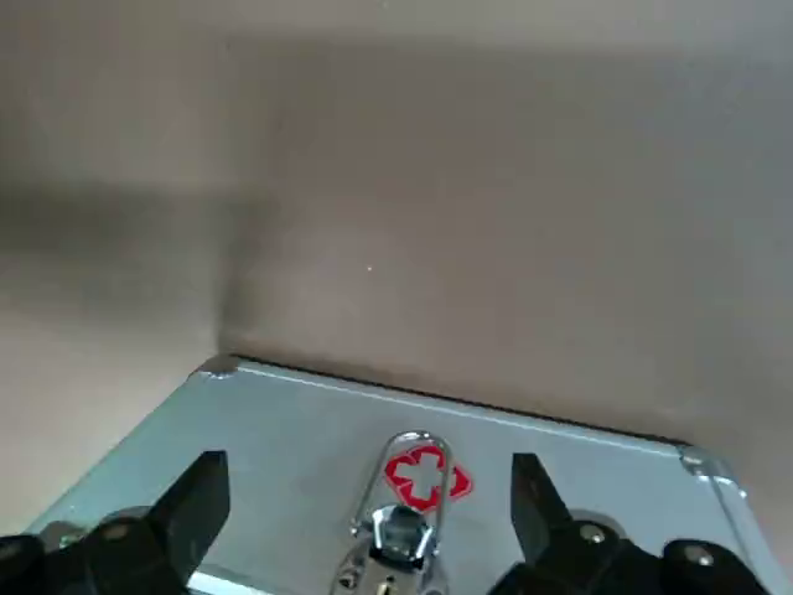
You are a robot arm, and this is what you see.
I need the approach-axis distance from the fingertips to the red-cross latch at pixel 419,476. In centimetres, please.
2.6 centimetres
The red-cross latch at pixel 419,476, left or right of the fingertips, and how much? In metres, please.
right: 0.016 metres
